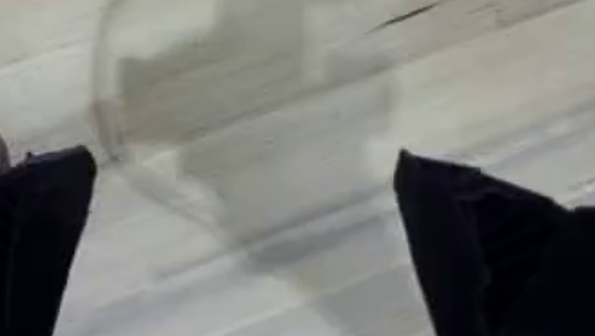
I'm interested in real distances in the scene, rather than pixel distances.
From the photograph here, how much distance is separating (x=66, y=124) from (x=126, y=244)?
0.314ft

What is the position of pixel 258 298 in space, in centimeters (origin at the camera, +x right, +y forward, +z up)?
(-3.0, 50.1, -9.7)

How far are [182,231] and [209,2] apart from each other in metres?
0.166

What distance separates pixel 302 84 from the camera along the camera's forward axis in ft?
1.586

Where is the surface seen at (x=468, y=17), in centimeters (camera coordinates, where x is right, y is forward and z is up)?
(12.8, 50.3, 11.3)

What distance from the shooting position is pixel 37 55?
440 mm

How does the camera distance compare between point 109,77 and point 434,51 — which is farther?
point 434,51

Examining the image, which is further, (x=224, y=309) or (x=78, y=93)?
(x=224, y=309)

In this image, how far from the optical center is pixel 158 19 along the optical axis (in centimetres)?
45.4

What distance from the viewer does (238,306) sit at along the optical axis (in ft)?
1.636

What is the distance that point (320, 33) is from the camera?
48.1cm

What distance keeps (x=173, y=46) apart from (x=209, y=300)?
18.8 cm

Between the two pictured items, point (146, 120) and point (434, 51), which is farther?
point (434, 51)

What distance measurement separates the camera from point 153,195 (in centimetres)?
47.2

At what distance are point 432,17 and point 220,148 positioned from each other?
0.185 meters

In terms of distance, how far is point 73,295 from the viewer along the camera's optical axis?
47.1 cm

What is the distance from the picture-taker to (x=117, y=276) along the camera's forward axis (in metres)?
0.476

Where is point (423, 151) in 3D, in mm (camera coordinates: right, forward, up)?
(94, 511, 13)

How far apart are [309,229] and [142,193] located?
0.126m

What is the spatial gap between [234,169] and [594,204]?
0.287 meters

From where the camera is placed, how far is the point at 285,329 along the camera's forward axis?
509 mm
